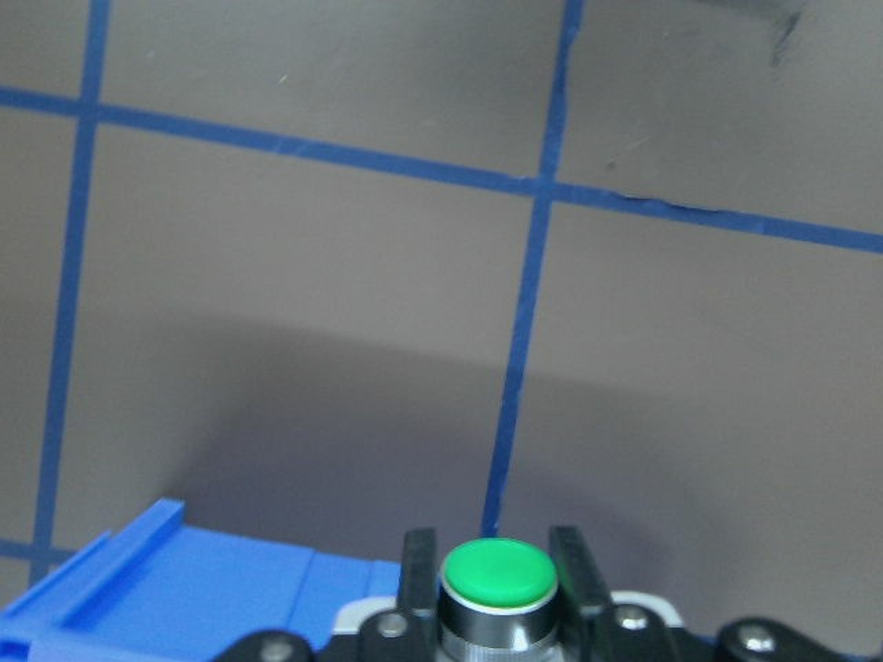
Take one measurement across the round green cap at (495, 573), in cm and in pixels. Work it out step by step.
Physical size ≈ 2.5 cm
Edge pixels: (444, 573), (555, 573)
Size in pixels = 555 - 444 = 111 px
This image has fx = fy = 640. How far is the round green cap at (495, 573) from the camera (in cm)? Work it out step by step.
Distance from the camera = focal length · physical size / size in pixels = 640 · 2.5 / 111 = 14.4 cm
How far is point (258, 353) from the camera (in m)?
0.341
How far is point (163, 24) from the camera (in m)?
0.325
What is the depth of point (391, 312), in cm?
34.1
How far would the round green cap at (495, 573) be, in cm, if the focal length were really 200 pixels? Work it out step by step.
Distance from the camera = focal length · physical size / size in pixels = 200 · 2.5 / 111 = 4.5 cm
